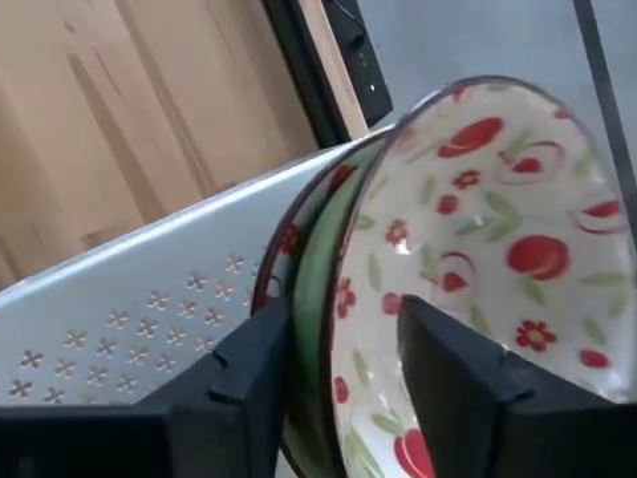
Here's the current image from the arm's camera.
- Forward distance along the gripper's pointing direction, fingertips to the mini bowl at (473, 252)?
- 4.5 centimetres
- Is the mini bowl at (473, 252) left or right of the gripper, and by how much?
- right by 4.8 centimetres
